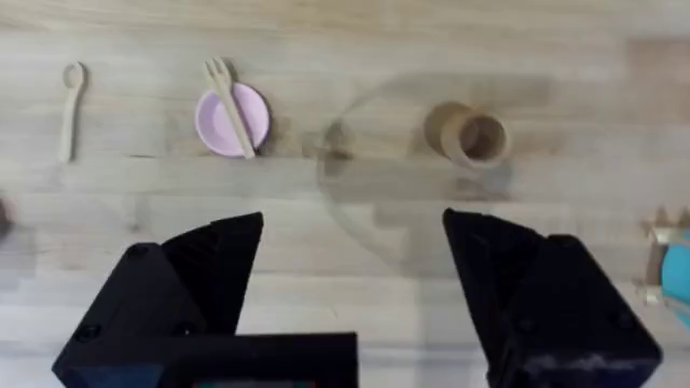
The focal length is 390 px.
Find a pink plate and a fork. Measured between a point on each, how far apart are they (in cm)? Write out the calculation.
Pink plate: pixel (214, 125), depth ≈ 43.4 cm
Fork: pixel (219, 77), depth ≈ 42.4 cm
Gap across the image ≈ 5.2 cm
Depth gap = 43.4 - 42.4 = 1.0 cm
Distance = sqrt(gap across the image^2 + depth gap^2) = sqrt(5.2^2 + 1.0^2) = 5.3 cm
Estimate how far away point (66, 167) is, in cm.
45.0
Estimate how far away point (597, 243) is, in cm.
44.0
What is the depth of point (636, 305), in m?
0.447
